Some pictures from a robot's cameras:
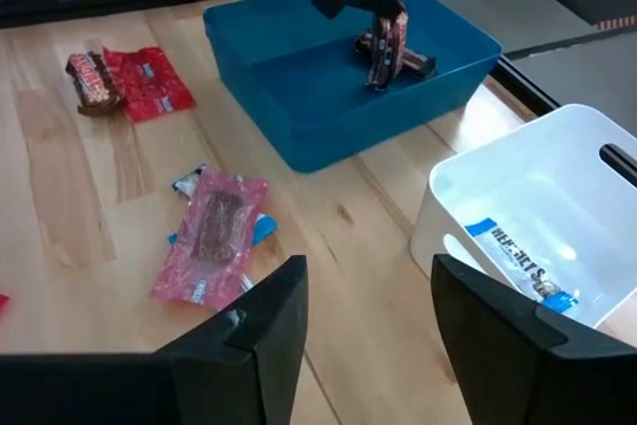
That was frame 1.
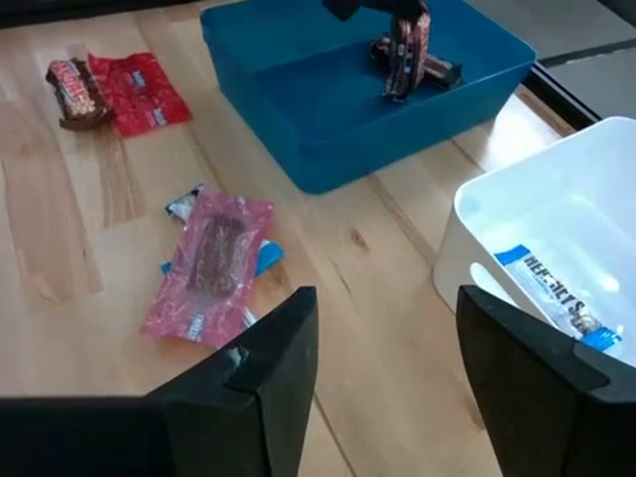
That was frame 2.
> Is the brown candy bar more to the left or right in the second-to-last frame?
left
